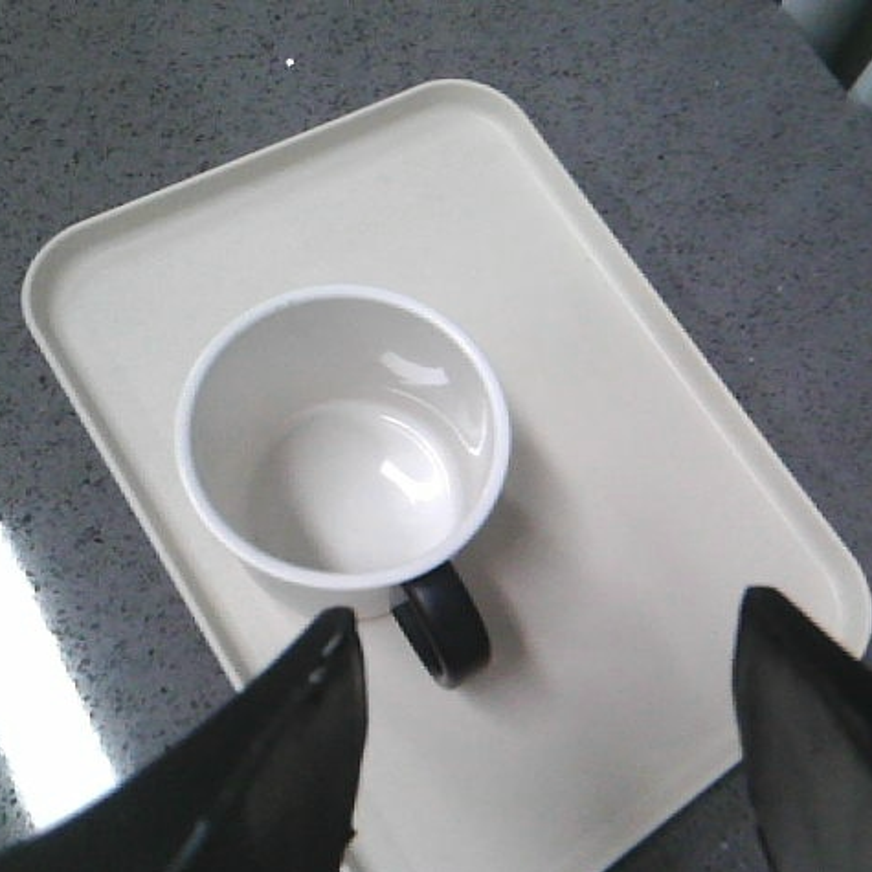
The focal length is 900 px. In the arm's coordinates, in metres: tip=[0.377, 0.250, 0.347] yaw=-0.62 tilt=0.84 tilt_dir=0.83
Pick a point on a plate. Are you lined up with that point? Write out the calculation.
Plate: pixel (676, 496)
Spot straight below the gripper: (477, 801)
Error right in the picture ≈ 0.078 m
Error up in the picture ≈ 0.110 m
Picture right, in the arm's axes = (cos(yaw), sin(yaw)) = (cos(-0.62), sin(-0.62)) = (0.814, -0.581)
Picture up, in the arm's axes = (-sin(yaw), cos(yaw)) = (0.581, 0.814)
Move = error right × picture right + error up × picture up = 0.078 × (0.814, -0.581) + 0.110 × (0.581, 0.814) = (0.127, 0.044) m
Goal = tip + move = (0.377, 0.250) + (0.127, 0.044) = (0.504, 0.294) m
Length of the move = √(0.127² + 0.044²) = 0.134 m
Lined up (within 0.02 m)? 0.134 ≥ 0.02, so no
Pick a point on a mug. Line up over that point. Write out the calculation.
Mug: pixel (344, 436)
Spot straight below the gripper: (477, 801)
Error right in the picture ≈ -0.053 m
Error up in the picture ≈ 0.127 m
Picture right, in the arm's axes = (cos(yaw), sin(yaw)) = (cos(-0.62), sin(-0.62)) = (0.814, -0.581)
Picture up, in the arm's axes = (-sin(yaw), cos(yaw)) = (0.581, 0.814)
Move = error right × picture right + error up × picture up = -0.053 × (0.814, -0.581) + 0.127 × (0.581, 0.814) = (0.031, 0.134) m
Goal = tip + move = (0.377, 0.250) + (0.031, 0.134) = (0.408, 0.384) m
Length of the move = √(0.031² + 0.134²) = 0.138 m
Lined up before moving (within 0.02 m)? 0.138 ≥ 0.02, so no
